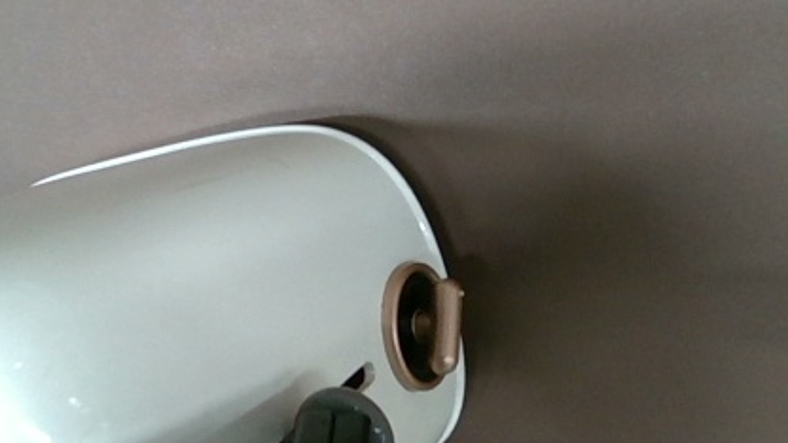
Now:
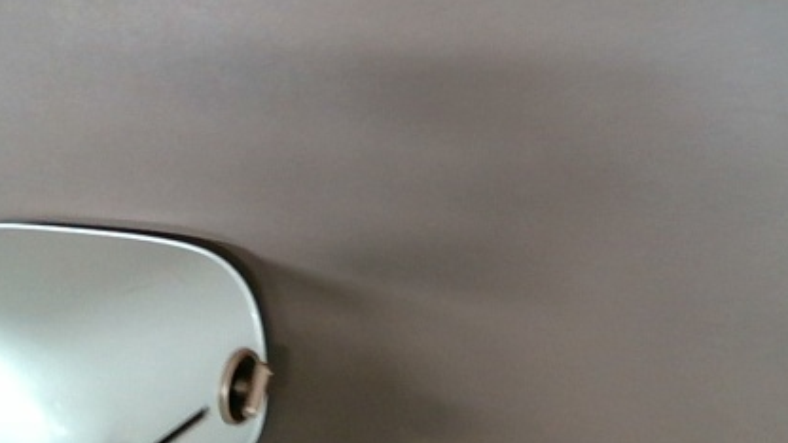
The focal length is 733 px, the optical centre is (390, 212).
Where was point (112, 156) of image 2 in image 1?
[159, 41]
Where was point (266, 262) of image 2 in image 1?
[413, 126]
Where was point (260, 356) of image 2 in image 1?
[439, 272]
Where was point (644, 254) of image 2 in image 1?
out of view
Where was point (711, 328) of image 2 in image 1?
out of view
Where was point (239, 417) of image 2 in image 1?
[426, 375]
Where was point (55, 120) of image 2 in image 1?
[77, 18]
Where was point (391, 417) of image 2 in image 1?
[680, 329]
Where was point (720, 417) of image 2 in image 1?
out of view
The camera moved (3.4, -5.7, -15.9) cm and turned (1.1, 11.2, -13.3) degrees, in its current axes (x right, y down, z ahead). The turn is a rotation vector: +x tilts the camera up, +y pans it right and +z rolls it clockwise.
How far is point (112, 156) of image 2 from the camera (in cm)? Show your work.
Same point in image 1: (159, 41)
Lens distortion: small
Corrected for the turn = (159, 41) rotated by (-1.1, -11.2, 13.3) degrees = (41, -27)
Parallax in y = -27 - 156 = -183 px
Pixels from centre = -27 - 212 = -239 px
Depth = (focal length * move down - pixels from centre * move ahead) / parallax = (733 * (-5.7) - (-239) * (-15.9)) / (-183) = (-4178.1 - 3800.1) / (-183) = -7978.2 / (-183) = 43.6 cm
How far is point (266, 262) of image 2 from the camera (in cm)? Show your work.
Same point in image 1: (413, 126)
Lens distortion: small
Corrected for the turn = (413, 126) rotated by (-1.1, -11.2, 13.3) degrees = (288, 130)
Parallax in y = 130 - 262 = -132 px
Pixels from centre = 130 - 212 = -82 px
Depth = (focal length * move down - pixels from centre * move ahead) / parallax = (733 * (-5.7) - (-82) * (-15.9)) / (-132) = (-4178.1 - 1303.8) / (-132) = -5481.9 / (-132) = 41.5 cm
